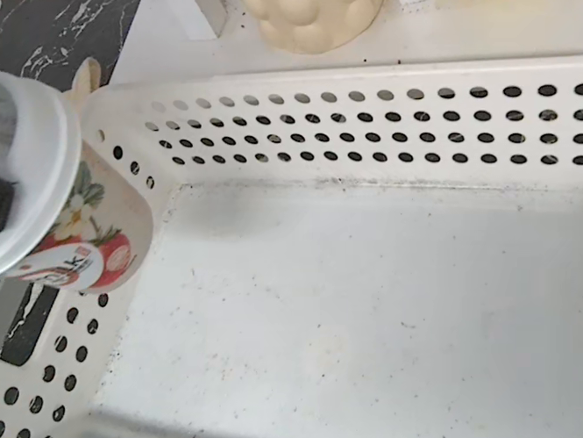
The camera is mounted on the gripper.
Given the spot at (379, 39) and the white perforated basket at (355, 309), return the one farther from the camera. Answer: spot at (379, 39)
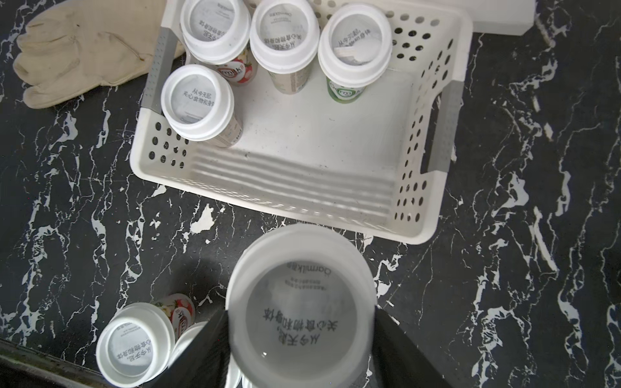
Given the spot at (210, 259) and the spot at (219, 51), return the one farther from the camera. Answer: spot at (210, 259)
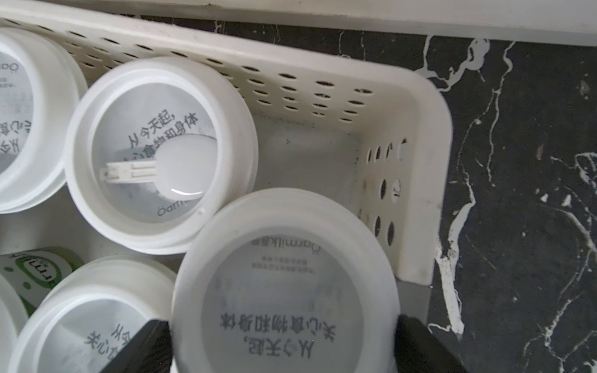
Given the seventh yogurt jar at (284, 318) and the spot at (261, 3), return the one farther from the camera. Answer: spot at (261, 3)
